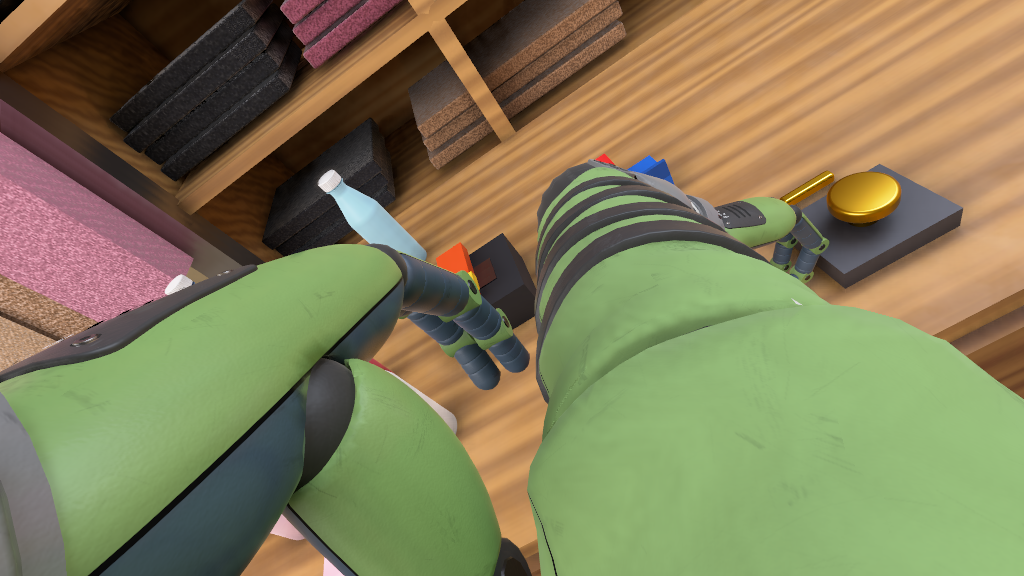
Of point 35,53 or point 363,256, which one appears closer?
point 363,256

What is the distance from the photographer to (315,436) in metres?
0.072

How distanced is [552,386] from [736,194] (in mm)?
553

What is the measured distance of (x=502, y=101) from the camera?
1.073 metres

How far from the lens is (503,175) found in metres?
0.896

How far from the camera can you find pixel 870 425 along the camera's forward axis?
5.3cm

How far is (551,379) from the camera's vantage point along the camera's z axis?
0.397 ft

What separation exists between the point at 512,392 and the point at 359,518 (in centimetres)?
51.4

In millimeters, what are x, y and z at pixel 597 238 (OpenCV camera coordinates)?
(26, -15, 145)

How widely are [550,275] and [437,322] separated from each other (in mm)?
60

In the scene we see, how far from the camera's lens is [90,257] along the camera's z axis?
78.1 cm

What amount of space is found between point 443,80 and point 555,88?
0.278 meters

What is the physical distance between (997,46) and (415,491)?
0.767 metres

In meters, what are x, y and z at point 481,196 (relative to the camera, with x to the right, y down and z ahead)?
(-0.058, -0.174, 0.892)

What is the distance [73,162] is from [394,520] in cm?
102.3

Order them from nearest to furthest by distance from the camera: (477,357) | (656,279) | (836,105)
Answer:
(656,279), (477,357), (836,105)

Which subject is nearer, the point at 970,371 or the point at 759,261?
the point at 970,371

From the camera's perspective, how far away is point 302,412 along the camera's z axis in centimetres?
7.0

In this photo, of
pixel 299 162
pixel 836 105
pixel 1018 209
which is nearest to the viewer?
pixel 1018 209

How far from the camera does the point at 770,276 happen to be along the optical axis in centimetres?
10.1

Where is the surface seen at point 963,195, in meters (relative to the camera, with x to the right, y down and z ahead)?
(0.427, -0.087, 0.444)

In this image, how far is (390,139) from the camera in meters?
1.452
